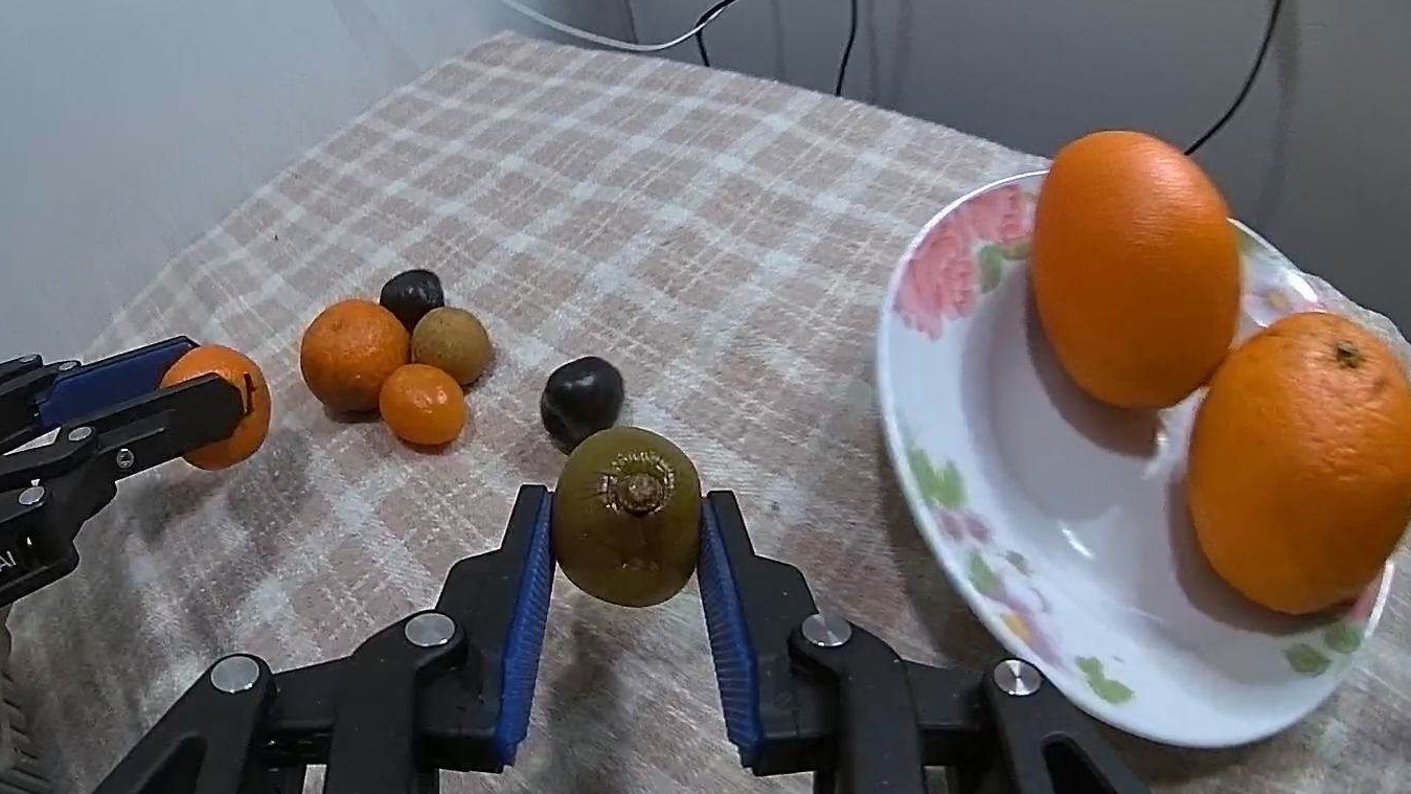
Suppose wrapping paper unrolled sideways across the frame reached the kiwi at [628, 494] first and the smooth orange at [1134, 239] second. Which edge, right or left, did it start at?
Left.
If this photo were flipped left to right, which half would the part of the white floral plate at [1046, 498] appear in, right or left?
Left.
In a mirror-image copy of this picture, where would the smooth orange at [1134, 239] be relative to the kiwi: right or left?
Left.
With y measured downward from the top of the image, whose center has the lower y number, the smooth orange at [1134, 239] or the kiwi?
The smooth orange.
